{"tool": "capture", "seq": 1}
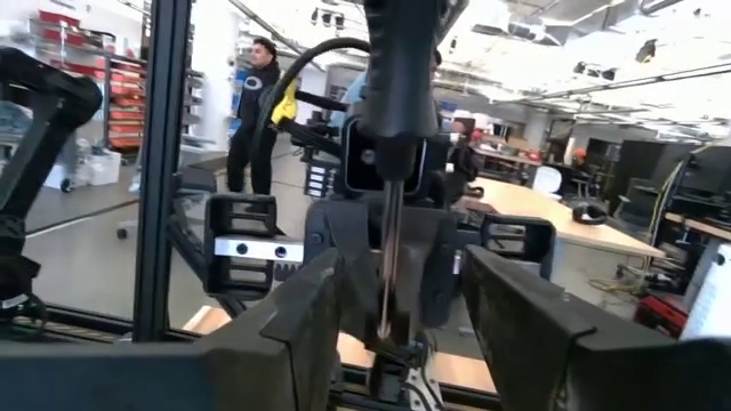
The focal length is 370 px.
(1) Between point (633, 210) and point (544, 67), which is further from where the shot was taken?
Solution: Point (544, 67)
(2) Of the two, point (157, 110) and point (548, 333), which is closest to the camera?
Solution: Point (548, 333)
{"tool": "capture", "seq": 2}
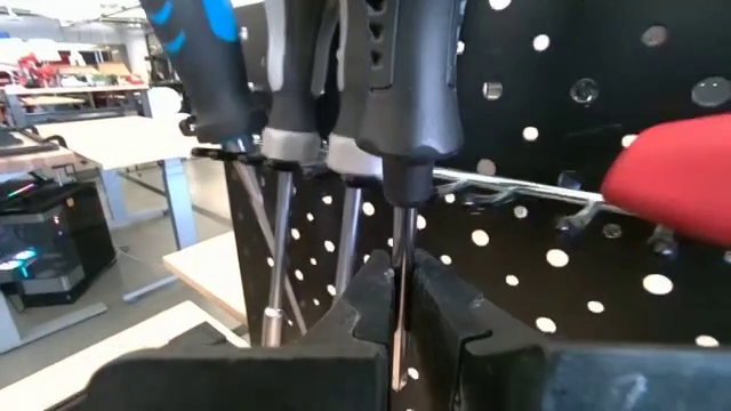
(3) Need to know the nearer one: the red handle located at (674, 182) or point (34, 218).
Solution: The red handle located at (674, 182)
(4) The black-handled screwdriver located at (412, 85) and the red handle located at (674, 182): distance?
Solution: 5 cm
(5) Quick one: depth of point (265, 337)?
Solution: 17 cm
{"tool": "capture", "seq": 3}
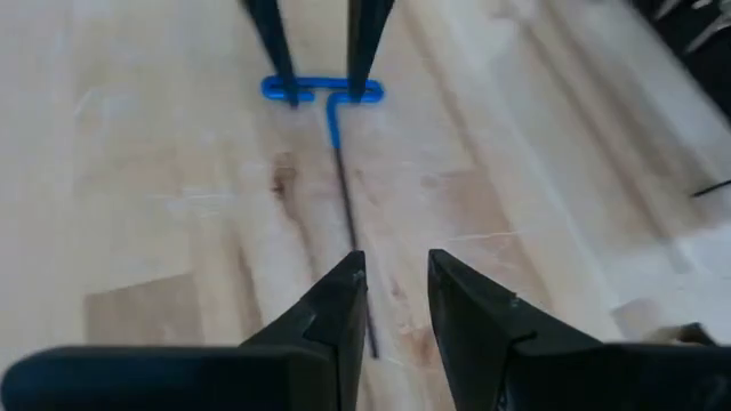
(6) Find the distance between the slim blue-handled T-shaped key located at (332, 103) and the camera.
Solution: 24 cm
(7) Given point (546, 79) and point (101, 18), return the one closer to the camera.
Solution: Point (101, 18)
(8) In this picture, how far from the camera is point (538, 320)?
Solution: 6 cm
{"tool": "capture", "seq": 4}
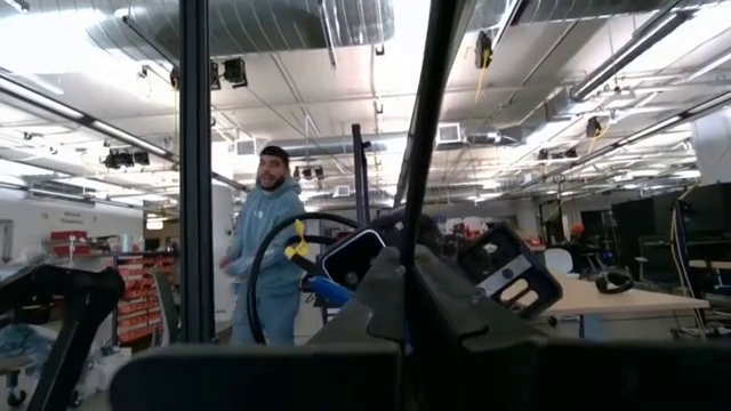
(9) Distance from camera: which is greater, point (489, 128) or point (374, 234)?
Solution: Point (489, 128)
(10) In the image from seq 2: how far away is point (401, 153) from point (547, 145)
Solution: 5 cm
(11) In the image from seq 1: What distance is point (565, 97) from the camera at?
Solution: 498 cm
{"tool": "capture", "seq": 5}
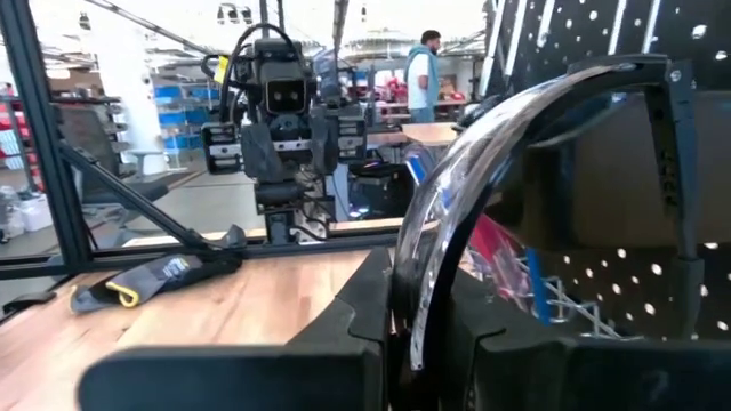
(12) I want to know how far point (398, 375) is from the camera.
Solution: 8 cm
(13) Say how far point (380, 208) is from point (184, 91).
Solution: 324 cm
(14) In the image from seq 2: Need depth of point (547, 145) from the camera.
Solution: 11 cm
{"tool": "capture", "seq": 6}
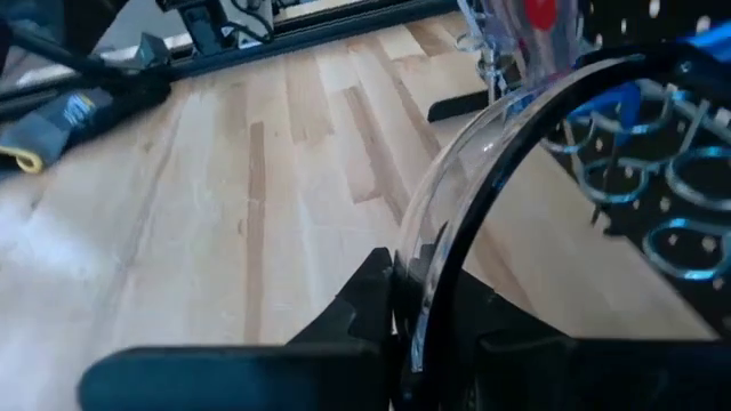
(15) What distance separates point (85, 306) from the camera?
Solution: 27 cm
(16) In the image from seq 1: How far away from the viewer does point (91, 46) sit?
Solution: 392 cm
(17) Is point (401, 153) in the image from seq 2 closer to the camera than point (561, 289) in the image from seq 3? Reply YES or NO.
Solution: YES
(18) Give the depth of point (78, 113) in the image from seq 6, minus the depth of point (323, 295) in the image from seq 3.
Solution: 37 cm
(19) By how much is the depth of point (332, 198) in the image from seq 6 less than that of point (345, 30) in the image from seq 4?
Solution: 250 cm
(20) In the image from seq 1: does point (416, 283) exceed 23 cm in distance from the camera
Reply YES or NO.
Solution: NO
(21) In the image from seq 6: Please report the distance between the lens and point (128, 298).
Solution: 27 cm
